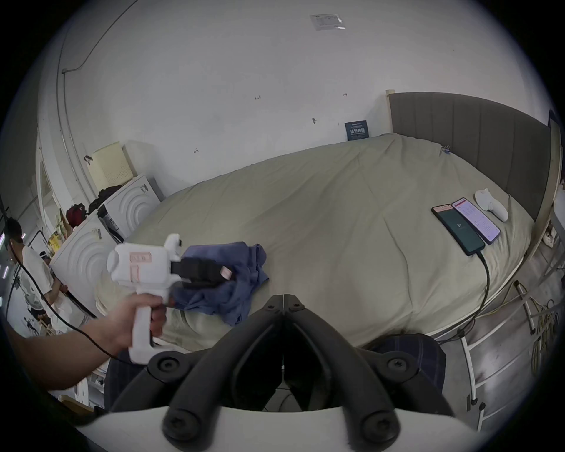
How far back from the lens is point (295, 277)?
313 mm.
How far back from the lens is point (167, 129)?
1086 mm.
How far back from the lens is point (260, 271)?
324 mm.
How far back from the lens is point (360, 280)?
265 mm.
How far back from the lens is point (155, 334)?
176 mm.
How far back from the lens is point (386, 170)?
509 mm.
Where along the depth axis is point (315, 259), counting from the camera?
330 mm.
